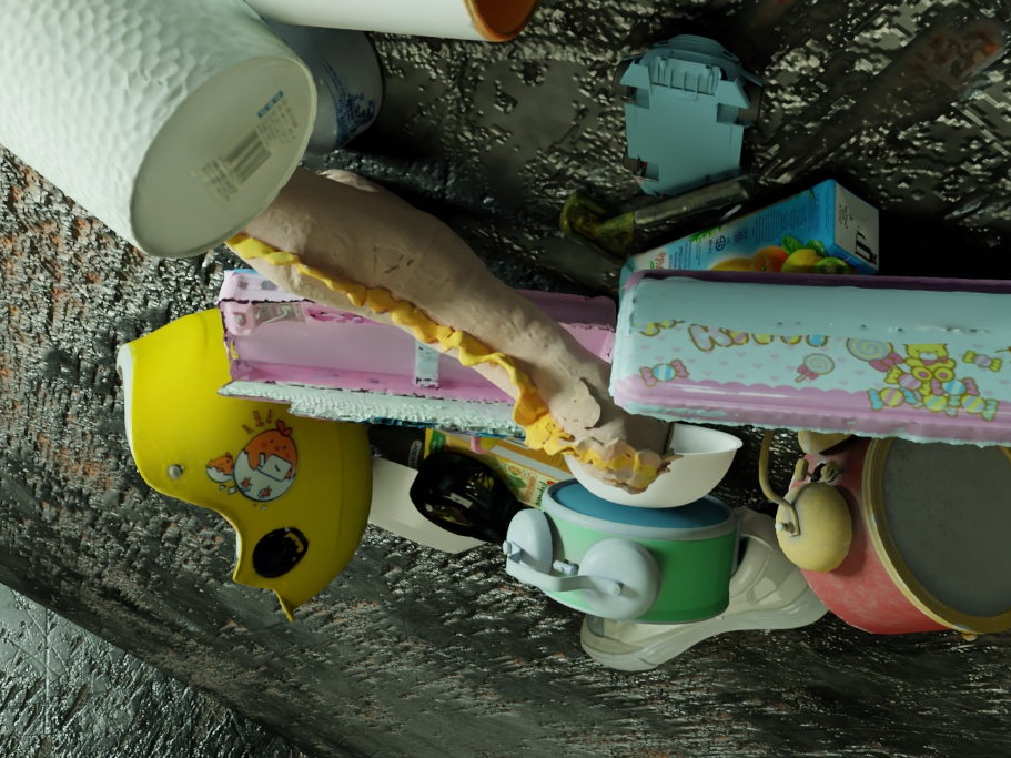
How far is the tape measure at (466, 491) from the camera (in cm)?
73.4
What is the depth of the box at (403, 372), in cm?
59.1
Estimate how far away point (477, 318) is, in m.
0.473
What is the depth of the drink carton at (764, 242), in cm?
48.8
